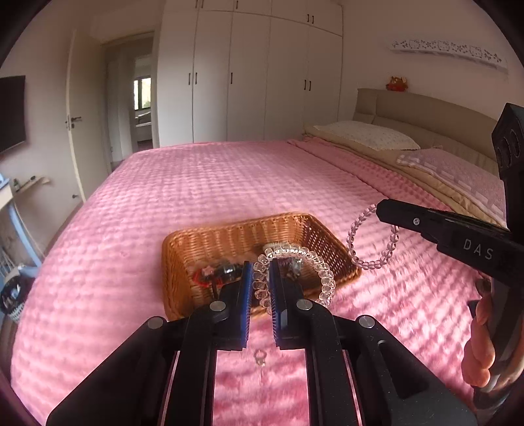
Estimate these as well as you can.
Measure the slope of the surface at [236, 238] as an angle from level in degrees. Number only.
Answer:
70
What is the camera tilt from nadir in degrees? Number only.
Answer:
59
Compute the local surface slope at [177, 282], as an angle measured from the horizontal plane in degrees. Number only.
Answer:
70
